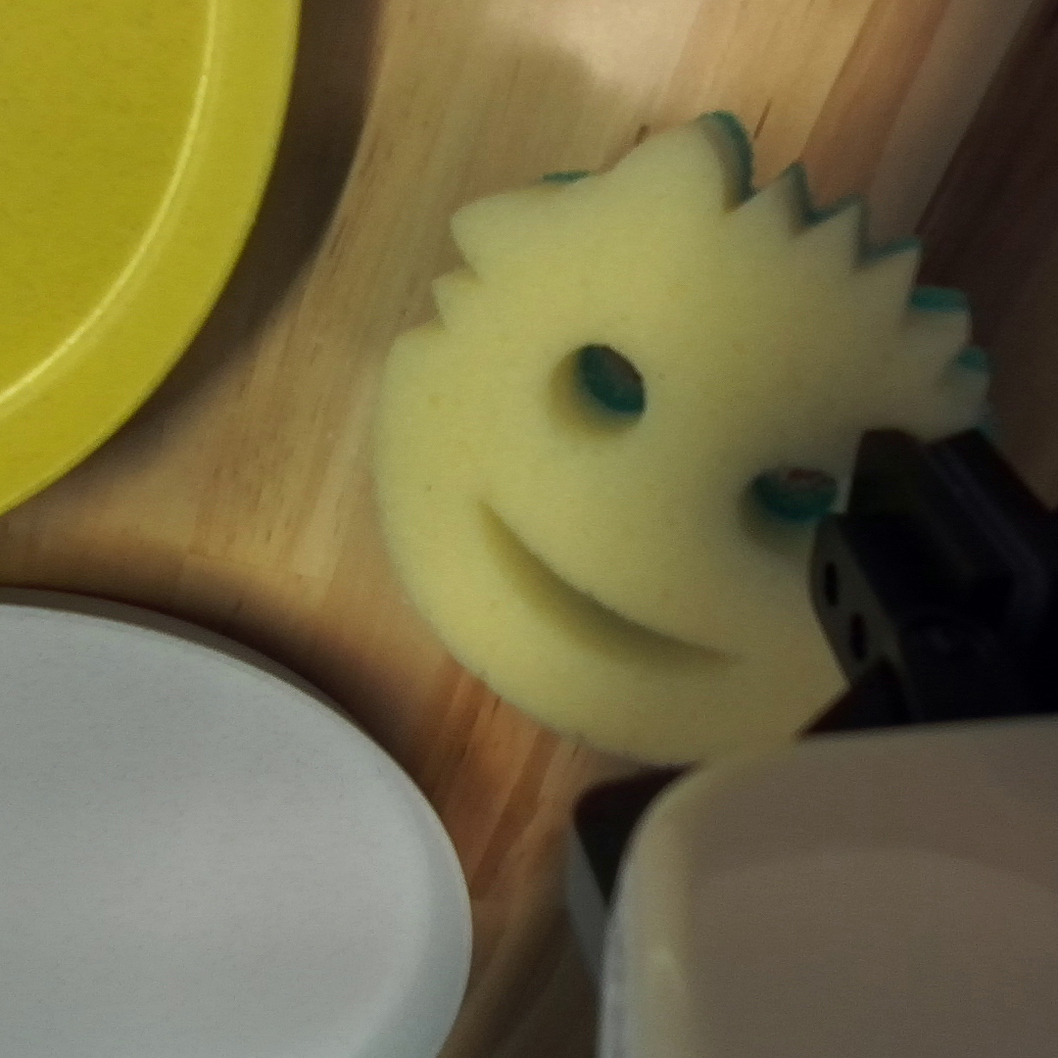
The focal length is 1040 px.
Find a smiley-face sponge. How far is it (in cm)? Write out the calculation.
Location: (674, 347)
Edges: (518, 706), (792, 169)
Span in pixels = √((792 − 518)² + (706 − 169)²) = 603 px
Physical span ≈ 9.1 cm
Depth = focal length × physical span ÷ span in pixels = 1040 × 9.1 ÷ 603 = 15.7 cm
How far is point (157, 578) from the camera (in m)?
0.252
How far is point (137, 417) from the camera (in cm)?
23.2
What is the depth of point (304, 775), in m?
0.285
